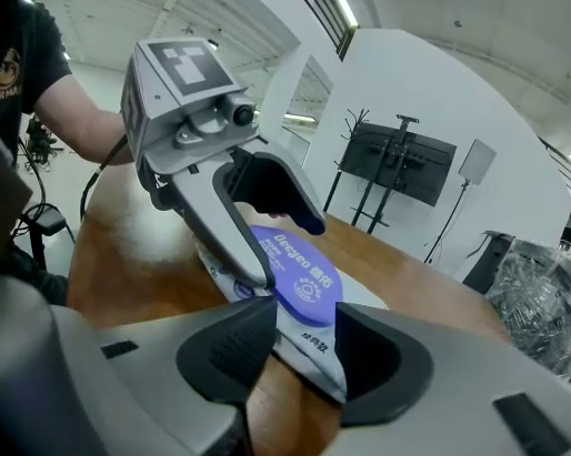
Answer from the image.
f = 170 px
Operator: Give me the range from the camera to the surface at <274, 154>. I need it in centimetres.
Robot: 16.0 cm
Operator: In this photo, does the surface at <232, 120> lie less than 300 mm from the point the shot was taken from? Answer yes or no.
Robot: yes
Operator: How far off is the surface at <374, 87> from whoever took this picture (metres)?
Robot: 1.648 m
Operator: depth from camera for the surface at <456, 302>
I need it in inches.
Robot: 8.8 in
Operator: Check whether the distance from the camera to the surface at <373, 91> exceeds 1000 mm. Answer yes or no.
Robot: yes
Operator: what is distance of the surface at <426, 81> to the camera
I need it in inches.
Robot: 48.1 in
